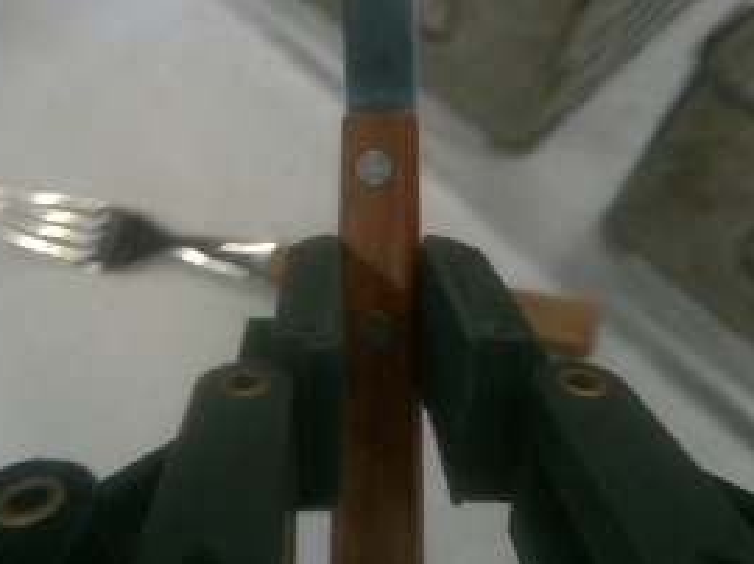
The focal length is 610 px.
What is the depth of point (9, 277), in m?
0.21
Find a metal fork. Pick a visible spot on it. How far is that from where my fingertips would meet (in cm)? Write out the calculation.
Where the fingertips would meet: pixel (373, 278), depth ≈ 11.2 cm
Metal fork: pixel (82, 233), depth ≈ 21.5 cm
Ahead = object depth - fingertip depth = 21.5 - 11.2 = 10.3 cm
Right of the fingertips ≈ -9.5 cm
Down from the fingertips ≈ -1.0 cm
Straight-line distance = √(ahead² + right² + down²) = √(10.3² + (-9.5)² + (-1.0)²) = 14.0 cm
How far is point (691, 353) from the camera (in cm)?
17.6
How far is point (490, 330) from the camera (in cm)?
6.9
